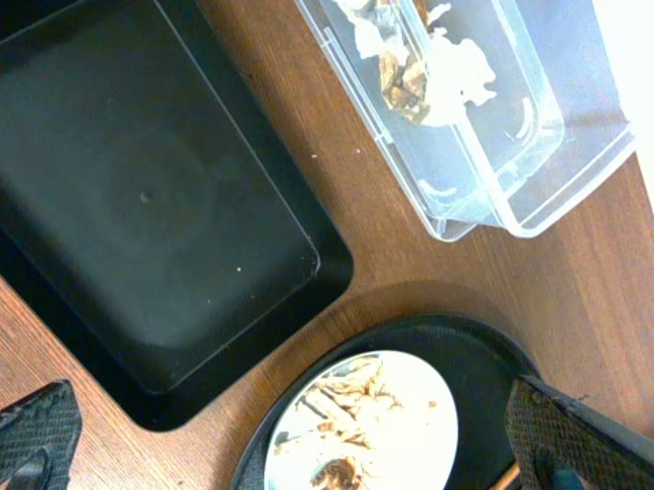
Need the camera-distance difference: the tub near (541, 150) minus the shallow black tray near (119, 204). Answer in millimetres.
158

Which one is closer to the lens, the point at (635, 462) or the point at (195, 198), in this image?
point at (635, 462)

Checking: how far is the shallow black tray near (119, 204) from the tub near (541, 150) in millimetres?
390

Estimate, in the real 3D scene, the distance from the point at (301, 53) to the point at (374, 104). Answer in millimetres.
70

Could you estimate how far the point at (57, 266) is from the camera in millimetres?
276

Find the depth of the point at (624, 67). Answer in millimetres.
380

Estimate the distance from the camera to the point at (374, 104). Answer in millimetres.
361

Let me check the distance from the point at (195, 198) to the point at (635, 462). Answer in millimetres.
289

